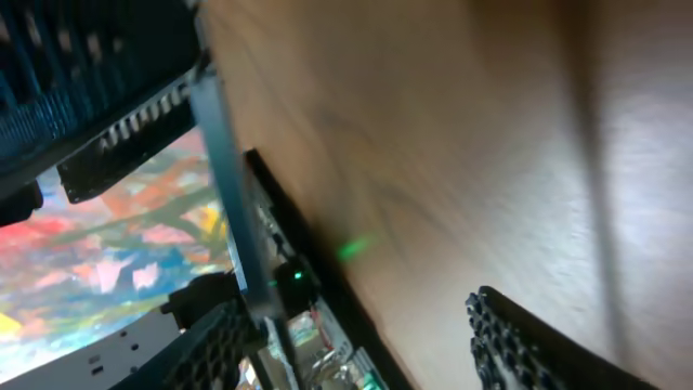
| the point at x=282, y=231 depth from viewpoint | 0.431 m. |
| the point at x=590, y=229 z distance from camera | 0.137 m. |
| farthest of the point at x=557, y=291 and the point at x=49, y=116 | The point at x=557, y=291. |
